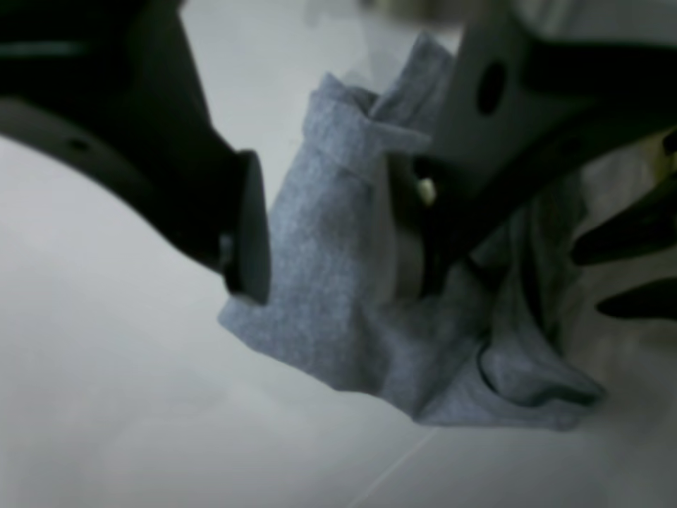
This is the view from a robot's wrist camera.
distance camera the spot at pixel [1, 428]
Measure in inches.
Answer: 8.7 in
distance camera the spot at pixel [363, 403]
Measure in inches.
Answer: 11.7 in
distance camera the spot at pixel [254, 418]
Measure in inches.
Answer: 10.7 in
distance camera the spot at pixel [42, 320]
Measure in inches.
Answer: 8.3 in
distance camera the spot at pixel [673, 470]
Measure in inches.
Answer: 18.1 in
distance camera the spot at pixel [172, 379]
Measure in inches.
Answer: 9.6 in
